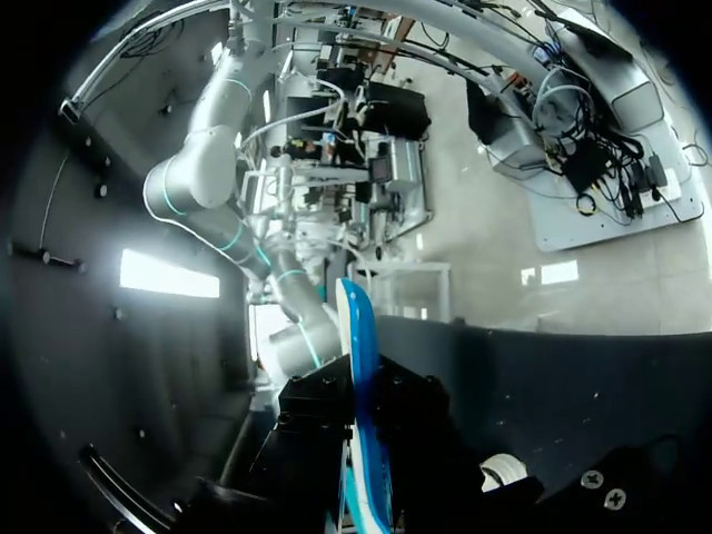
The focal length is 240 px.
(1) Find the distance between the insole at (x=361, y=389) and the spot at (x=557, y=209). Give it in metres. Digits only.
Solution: 0.97
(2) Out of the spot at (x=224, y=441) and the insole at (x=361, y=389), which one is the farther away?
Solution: spot at (x=224, y=441)
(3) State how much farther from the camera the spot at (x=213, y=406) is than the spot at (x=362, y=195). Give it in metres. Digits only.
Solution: 1.12
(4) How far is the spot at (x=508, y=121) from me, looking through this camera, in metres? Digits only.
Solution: 0.59
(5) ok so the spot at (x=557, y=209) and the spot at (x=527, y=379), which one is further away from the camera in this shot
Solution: spot at (x=557, y=209)
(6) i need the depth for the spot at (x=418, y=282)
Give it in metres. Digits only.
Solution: 1.80
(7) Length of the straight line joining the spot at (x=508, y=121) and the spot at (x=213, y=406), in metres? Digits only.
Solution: 5.51
